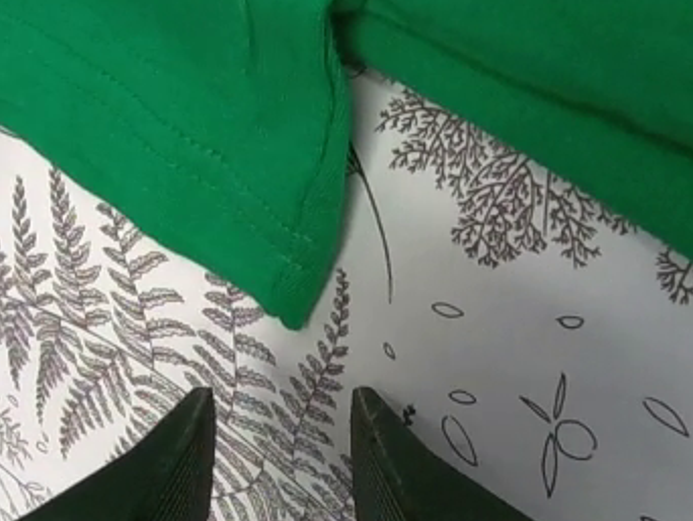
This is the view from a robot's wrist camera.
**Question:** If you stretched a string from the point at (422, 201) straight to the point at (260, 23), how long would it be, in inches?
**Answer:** 1.6 inches

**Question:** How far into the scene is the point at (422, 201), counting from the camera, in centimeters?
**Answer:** 13.7 centimeters

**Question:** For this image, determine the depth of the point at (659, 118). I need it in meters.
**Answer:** 0.100 meters

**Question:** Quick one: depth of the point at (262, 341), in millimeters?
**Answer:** 164 millimeters

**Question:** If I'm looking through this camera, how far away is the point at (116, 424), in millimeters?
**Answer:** 197 millimeters

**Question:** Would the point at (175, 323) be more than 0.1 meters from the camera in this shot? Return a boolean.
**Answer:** true

